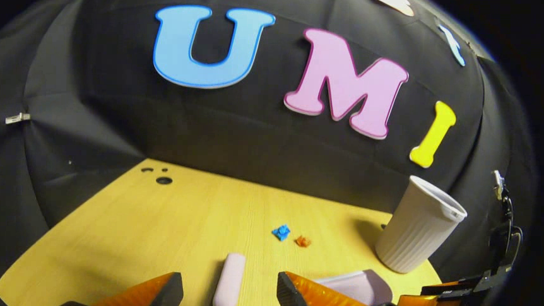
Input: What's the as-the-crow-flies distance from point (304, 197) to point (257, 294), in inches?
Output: around 17.7 inches
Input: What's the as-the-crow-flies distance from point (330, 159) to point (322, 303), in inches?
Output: around 22.1 inches
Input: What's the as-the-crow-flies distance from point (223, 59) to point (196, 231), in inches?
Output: around 19.1 inches
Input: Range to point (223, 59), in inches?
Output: around 18.5 inches
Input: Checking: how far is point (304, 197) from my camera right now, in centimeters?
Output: around 68.2 centimeters
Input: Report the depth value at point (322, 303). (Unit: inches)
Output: around 3.6 inches
